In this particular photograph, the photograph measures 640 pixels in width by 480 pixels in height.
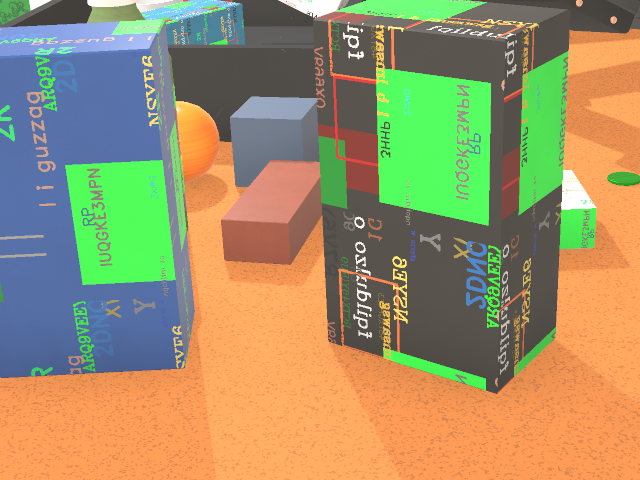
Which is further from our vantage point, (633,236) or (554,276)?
(633,236)

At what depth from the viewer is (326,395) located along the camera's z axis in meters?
0.514

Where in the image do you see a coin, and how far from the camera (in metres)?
[623, 178], 0.748 metres

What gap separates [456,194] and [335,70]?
79 mm

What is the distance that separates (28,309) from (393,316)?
17.5 cm

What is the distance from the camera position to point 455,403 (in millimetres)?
503

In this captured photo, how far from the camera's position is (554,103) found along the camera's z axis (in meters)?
0.493

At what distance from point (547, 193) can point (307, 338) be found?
0.145 m

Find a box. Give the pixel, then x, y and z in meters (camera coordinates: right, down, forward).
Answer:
(442, 181), at (0.054, -0.026, 0.483)

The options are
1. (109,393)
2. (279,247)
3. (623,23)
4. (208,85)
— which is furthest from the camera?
(208,85)

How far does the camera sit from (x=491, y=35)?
44.9cm

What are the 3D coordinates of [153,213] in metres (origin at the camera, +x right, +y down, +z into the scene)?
(-0.077, -0.012, 0.509)

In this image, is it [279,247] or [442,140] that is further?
[279,247]

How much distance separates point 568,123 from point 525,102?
0.417 meters

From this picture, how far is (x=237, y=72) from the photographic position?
0.841 meters

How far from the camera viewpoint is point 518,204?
1.586 feet

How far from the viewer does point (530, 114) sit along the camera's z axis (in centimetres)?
47.5

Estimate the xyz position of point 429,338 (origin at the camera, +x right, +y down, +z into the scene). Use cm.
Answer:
(5.2, 4.7, 52.0)

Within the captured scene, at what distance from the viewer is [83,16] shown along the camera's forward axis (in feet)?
3.570
